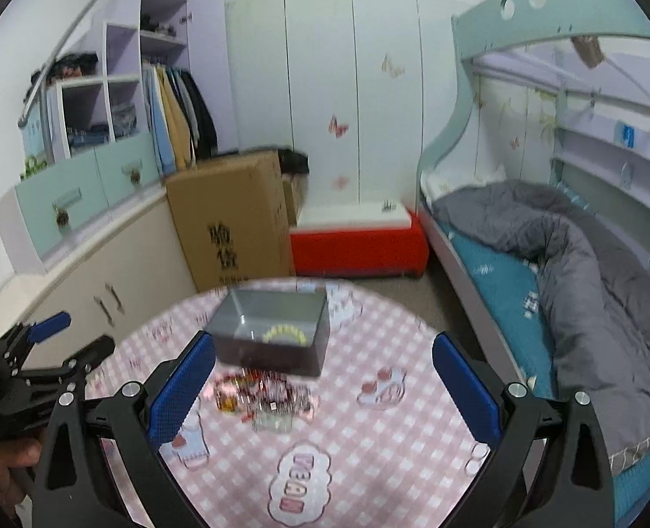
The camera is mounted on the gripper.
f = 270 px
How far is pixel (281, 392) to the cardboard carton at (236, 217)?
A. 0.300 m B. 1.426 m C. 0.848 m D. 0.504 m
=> C. 0.848 m
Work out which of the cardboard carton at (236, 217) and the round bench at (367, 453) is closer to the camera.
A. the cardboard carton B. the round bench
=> B. the round bench
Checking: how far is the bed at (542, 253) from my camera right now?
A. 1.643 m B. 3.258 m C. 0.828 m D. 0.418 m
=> C. 0.828 m
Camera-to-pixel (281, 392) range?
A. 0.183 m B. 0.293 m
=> B. 0.293 m
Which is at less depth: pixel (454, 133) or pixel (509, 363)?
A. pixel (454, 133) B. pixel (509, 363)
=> B. pixel (509, 363)
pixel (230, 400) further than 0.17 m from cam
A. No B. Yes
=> B. Yes
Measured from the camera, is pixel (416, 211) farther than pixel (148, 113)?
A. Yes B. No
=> A. Yes
